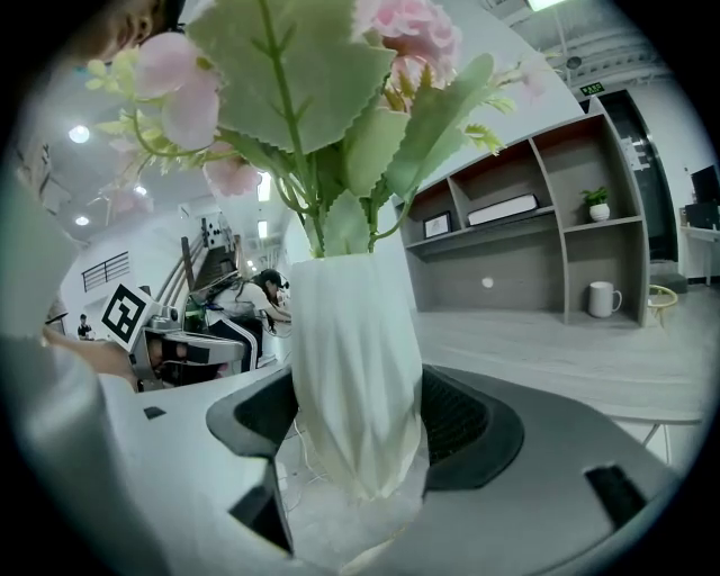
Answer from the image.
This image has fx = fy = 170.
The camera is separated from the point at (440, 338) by 0.536 meters.
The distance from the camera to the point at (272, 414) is 0.072 meters.
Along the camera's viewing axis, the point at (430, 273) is 0.869 meters out.
